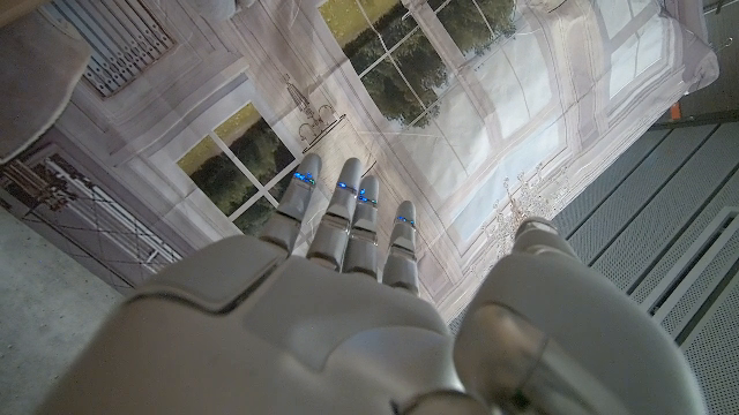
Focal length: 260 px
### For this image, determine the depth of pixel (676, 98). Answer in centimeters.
Maybe 75.8 centimeters.

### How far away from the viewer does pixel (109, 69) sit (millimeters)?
I'd estimate 400 millimeters.

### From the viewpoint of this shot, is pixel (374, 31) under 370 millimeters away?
no

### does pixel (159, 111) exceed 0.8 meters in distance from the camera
no

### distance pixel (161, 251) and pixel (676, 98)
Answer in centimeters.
That's roughly 136.1 centimeters.

